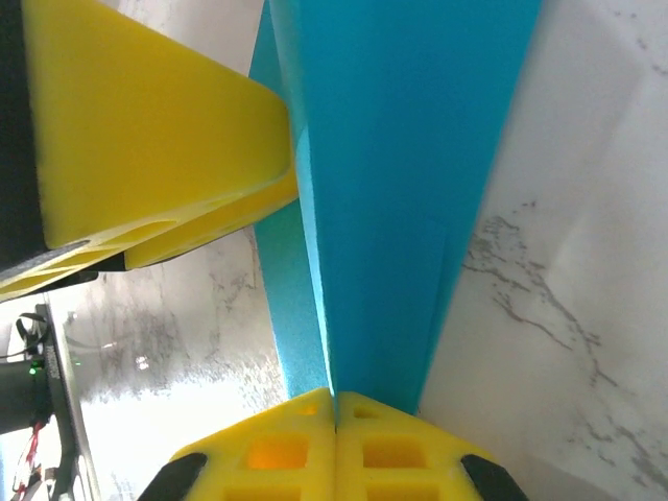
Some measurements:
Q1. Please identify which of the surface at x=217, y=19 and the surface at x=531, y=385 is nearest the camera.
A1. surface at x=531, y=385

Q2. Which object lies further away from the lens, the surface at x=246, y=74 or the surface at x=363, y=409?
A2. surface at x=246, y=74

Q3. How far does the surface at x=550, y=184 lie from the point of view of this shot? Report lengths in inches. Number only.
A3. 2.7

Q4. what depth is the surface at x=510, y=214 at
Report lengths in inches. Number only.
A4. 2.9

Q5. What depth does the camera see the surface at x=411, y=243 at? Report lengths in inches. Number only.
A5. 3.0

